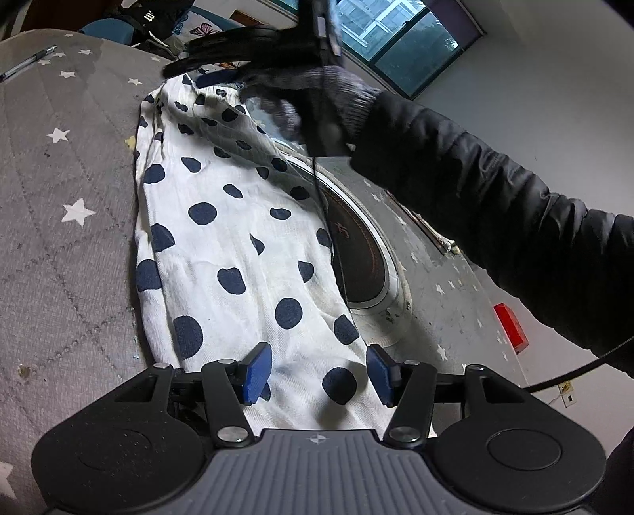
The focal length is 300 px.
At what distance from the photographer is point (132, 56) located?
12.86 inches

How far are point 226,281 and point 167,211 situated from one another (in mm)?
67

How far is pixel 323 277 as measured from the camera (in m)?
0.239

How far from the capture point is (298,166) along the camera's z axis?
1.406 ft

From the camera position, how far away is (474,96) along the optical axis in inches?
85.06

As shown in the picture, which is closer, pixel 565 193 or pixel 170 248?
pixel 170 248

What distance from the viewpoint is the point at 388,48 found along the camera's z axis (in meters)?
2.258

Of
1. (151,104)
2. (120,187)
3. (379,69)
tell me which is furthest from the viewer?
(379,69)

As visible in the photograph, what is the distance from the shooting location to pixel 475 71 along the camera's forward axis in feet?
7.061

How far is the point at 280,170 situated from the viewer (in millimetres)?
334

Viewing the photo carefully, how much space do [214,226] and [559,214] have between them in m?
0.289

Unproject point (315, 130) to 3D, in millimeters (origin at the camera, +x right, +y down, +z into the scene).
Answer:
(-4, -141, 259)

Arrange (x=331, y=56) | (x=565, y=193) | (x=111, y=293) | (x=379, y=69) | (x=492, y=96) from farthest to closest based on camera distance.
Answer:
(x=379, y=69) → (x=492, y=96) → (x=565, y=193) → (x=331, y=56) → (x=111, y=293)

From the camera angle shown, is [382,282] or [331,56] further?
[382,282]

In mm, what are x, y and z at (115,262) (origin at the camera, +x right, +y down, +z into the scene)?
(-128, -10, 154)

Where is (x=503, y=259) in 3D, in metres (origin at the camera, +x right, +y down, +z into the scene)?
(0.168, -0.017, 0.234)

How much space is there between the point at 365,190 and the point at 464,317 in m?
0.312

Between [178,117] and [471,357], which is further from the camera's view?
[471,357]

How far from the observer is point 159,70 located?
1.158 ft

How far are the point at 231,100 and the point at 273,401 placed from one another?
39.9 cm

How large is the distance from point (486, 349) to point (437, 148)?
1.422ft

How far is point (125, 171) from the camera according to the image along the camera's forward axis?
19.8 cm

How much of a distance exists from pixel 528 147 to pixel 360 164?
7.680 ft
